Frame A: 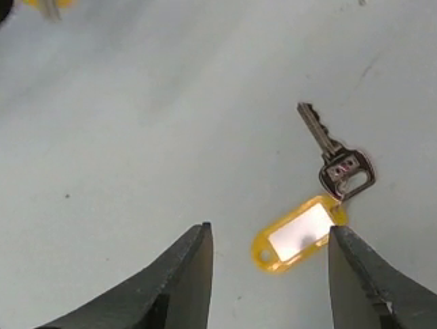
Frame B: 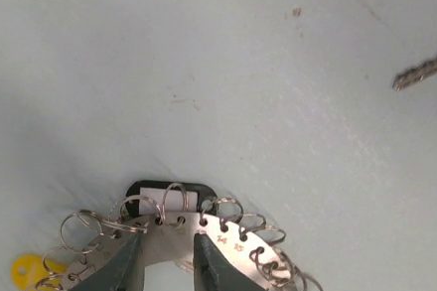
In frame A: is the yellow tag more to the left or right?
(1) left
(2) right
(2)
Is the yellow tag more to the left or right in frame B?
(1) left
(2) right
(1)
